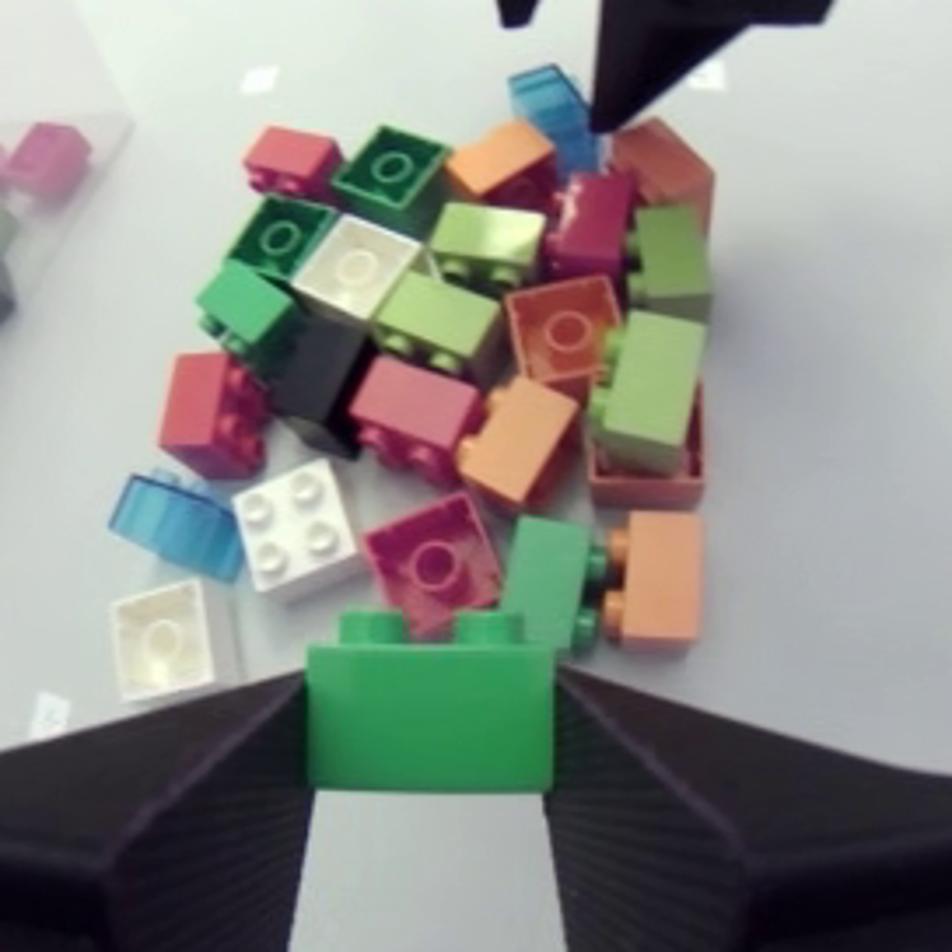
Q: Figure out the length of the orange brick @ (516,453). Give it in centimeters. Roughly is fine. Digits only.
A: 3
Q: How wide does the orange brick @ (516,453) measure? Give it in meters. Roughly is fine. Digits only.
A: 0.02
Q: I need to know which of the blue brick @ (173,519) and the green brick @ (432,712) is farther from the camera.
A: blue brick
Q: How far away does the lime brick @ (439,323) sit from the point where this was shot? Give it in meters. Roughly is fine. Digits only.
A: 0.22
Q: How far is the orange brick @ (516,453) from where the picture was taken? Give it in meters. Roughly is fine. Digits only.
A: 0.20
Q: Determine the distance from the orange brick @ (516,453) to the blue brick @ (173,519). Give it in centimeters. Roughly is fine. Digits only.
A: 10
